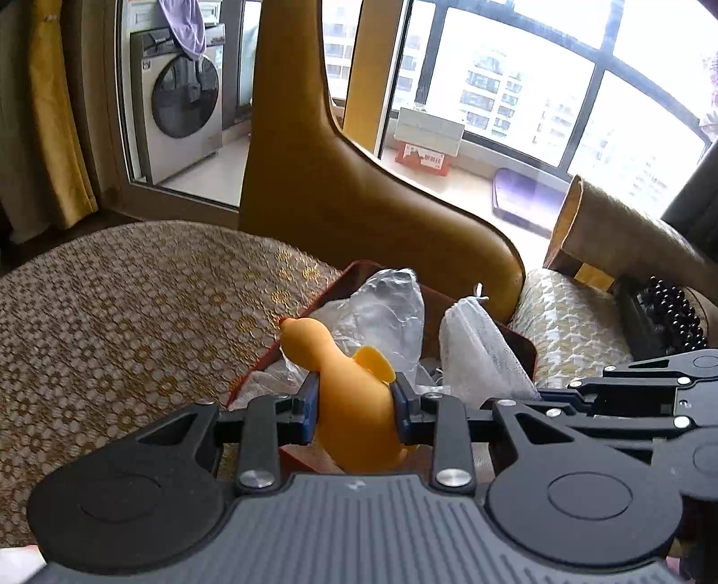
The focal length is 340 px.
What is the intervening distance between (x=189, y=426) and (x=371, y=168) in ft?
1.961

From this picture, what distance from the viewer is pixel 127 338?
26.0 centimetres

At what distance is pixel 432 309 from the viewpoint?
288 mm

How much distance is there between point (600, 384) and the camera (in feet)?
0.412

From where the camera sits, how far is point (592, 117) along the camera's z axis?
5.075 ft

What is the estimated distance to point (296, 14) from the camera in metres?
0.422

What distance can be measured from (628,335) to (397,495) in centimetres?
58.0

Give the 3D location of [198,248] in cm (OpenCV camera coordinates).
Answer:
(-18.4, -5.8, 36.1)

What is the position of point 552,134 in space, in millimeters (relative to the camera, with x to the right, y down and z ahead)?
(1301, -1076, 1748)

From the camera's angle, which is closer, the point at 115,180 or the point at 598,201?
the point at 598,201

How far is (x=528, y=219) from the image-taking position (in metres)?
1.669

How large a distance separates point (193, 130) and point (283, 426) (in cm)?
186.8

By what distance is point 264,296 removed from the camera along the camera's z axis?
0.325m

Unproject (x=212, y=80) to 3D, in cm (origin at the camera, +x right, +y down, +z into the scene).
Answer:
(-77.2, -117.3, 141.5)

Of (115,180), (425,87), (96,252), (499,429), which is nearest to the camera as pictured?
(499,429)

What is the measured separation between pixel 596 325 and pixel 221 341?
0.539 metres

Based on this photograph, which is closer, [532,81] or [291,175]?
[291,175]

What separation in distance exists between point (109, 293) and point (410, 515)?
0.370 meters

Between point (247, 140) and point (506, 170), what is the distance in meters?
1.727

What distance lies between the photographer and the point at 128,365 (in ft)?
0.791

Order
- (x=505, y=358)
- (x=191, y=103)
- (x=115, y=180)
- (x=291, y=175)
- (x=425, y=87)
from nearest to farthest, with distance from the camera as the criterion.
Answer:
(x=505, y=358) → (x=291, y=175) → (x=115, y=180) → (x=191, y=103) → (x=425, y=87)

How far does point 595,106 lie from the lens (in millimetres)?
1487

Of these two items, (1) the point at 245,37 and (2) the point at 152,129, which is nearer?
(2) the point at 152,129
